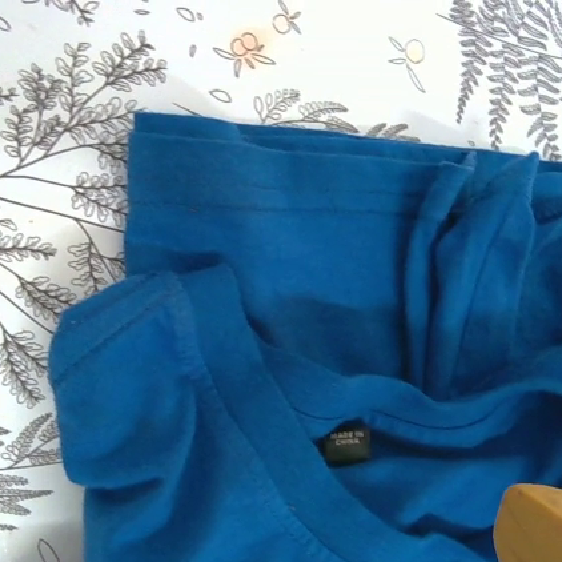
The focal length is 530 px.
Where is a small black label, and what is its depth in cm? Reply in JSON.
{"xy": [346, 441], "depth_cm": 16.6}
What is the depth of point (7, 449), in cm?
14.5
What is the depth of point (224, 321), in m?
0.147
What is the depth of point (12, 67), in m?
0.133
